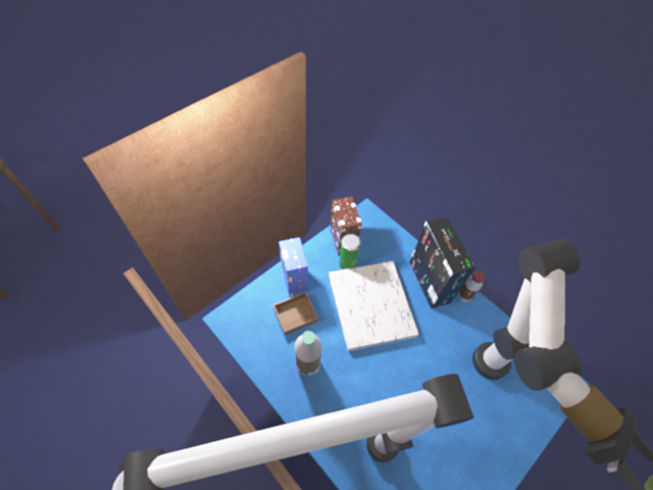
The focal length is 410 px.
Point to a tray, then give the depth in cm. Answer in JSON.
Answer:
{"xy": [295, 313], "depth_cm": 118.0}

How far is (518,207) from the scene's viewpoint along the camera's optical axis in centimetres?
221.7

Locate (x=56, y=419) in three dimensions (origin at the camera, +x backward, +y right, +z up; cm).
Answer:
(-157.2, -102.4, -66.0)

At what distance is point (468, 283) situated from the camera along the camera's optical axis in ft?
3.796

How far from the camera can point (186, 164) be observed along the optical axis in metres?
1.206

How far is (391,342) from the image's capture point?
1145 millimetres

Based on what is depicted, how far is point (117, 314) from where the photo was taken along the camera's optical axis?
1.804 m

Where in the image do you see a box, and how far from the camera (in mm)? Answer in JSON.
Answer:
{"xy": [371, 306], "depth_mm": 1178}

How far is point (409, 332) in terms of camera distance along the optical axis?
1142 millimetres

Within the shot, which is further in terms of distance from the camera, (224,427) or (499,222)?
(499,222)

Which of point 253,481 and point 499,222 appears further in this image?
point 499,222

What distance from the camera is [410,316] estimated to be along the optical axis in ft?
3.826

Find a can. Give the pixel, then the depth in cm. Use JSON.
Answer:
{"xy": [349, 252], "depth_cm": 116.5}

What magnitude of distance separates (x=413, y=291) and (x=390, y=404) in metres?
0.650

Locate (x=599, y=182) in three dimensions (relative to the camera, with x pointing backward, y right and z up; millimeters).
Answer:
(-2341, 1542, 355)

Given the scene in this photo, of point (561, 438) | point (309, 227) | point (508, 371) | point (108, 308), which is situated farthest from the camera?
point (309, 227)

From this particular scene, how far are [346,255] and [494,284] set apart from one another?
1082 millimetres

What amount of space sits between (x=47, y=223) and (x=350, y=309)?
5.627 ft

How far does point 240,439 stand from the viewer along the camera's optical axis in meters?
0.626

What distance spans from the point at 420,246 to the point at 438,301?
16.3 centimetres
